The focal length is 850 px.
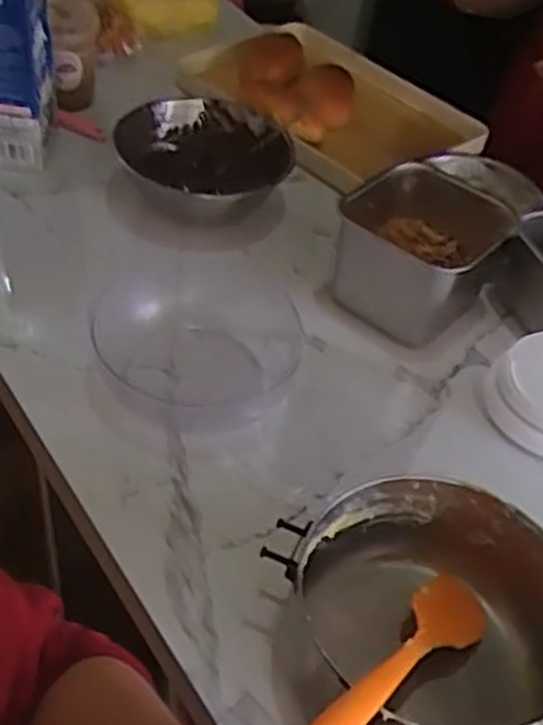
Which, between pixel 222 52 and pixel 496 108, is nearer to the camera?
pixel 496 108

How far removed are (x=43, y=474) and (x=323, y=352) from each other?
0.279 m

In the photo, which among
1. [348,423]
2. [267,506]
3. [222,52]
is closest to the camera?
[267,506]

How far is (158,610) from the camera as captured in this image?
598mm

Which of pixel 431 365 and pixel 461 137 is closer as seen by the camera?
pixel 431 365

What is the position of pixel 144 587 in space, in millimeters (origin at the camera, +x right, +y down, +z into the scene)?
(-94, 167, 617)

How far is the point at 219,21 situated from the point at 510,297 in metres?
0.615

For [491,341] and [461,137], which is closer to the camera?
[491,341]

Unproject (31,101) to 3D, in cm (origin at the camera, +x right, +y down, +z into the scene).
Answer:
(-25.5, -27.4, 92.9)

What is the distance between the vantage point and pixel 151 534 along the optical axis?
0.653 meters

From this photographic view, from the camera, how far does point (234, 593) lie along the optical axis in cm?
61.9

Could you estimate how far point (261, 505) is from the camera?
67.5cm

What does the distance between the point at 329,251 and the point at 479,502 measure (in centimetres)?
40.7

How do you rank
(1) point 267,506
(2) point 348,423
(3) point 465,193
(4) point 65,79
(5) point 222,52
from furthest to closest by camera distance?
(5) point 222,52 > (4) point 65,79 > (3) point 465,193 > (2) point 348,423 > (1) point 267,506

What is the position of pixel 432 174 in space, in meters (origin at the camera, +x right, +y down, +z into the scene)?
(0.152, -0.176, 0.843)

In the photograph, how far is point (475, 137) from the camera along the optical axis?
1.047m

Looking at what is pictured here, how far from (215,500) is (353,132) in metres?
0.609

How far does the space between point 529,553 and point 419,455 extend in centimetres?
16.8

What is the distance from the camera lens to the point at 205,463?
71.3 centimetres

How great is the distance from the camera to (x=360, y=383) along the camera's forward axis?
791 mm

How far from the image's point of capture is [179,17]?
1.268m

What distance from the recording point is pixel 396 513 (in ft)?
2.029

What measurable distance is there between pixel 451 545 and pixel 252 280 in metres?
0.374
